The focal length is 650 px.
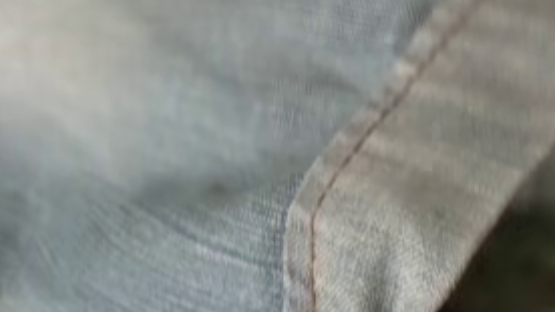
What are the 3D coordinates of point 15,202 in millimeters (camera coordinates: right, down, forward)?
(-121, 22, 334)

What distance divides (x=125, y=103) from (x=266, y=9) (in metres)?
0.08

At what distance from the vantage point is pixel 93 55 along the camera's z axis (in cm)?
29.1

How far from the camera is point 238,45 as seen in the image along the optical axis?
24.8 centimetres

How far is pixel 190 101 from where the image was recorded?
267mm

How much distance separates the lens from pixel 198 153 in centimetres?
27.1

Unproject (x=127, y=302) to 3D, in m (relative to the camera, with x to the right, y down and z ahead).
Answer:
(-0.062, 0.062, 0.294)

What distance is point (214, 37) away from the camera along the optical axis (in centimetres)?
25.4

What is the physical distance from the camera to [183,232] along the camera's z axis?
277mm

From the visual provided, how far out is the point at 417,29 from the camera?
0.19m

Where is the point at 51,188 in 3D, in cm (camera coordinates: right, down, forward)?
(-10.1, 1.5, 32.1)

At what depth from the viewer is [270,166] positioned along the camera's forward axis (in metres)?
0.25

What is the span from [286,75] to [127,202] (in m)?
0.10

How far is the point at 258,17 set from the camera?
240 millimetres

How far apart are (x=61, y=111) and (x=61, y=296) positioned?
8.4cm

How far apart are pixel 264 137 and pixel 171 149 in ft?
0.16

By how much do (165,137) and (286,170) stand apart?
0.06 meters

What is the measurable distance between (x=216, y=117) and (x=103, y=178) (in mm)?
69
